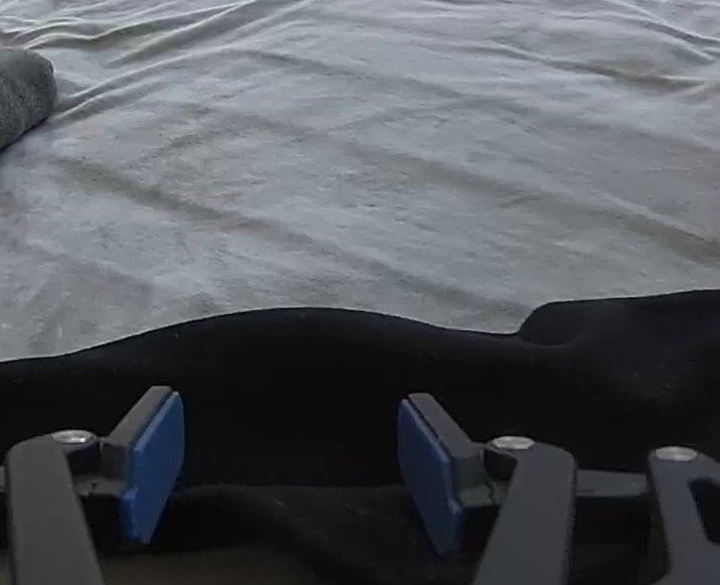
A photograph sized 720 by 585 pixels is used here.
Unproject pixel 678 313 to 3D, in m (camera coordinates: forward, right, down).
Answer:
(0.240, 0.109, 0.009)

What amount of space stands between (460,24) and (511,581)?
1.337 feet

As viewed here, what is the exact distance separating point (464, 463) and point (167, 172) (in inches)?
11.08

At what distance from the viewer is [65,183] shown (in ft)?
1.160

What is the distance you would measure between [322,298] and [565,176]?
0.392ft

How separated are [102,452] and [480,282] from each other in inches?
7.64

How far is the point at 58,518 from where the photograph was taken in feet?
0.242

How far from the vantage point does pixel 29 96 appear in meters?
0.392

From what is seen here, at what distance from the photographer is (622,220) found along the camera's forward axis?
0.941 ft

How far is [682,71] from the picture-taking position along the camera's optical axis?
36.2 cm

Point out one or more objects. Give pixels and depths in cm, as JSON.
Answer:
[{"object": "grey bed", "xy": [433, 82], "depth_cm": 37.7}, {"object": "cream printed sweatshirt", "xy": [482, 361], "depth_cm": 19.1}]

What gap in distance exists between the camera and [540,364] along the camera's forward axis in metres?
0.191

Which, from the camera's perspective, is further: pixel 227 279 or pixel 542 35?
pixel 542 35

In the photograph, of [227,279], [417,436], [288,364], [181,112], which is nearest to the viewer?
[417,436]

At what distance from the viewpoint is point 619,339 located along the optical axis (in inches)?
8.94

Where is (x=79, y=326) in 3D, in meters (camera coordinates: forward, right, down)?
(0.274, -0.107, 0.014)

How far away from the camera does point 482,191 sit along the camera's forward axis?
0.310 metres

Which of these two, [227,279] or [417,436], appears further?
[227,279]
